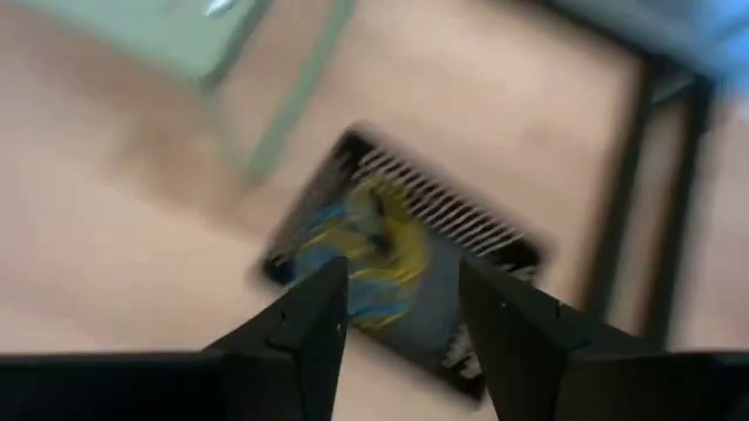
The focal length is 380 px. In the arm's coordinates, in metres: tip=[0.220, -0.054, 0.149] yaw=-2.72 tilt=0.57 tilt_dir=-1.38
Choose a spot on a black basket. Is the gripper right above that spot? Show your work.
Black basket: at (451, 211)
Going straight down, the gripper lands at: (356, 279)
Error right in the image ≈ 0.062 m
Error up in the image ≈ 0.046 m
Image right, in the arm's axes = (cos(yaw), sin(yaw)) = (cos(-2.72), sin(-2.72)) = (-0.912, -0.409)
Image up, in the arm's axes = (-sin(yaw), cos(yaw)) = (0.409, -0.912)
Move = error right · image right + error up · image up = 0.062 · (-0.912, -0.409) + 0.046 · (0.409, -0.912) = (-0.038, -0.067) m
New position = tip + move = (0.220, -0.054) + (-0.038, -0.067) = (0.182, -0.121) m
Distance to move = √((-0.038)² + (-0.067)²) = 0.077 m
Lined up (within 0.02 m)? 0.077 ≥ 0.02, so no
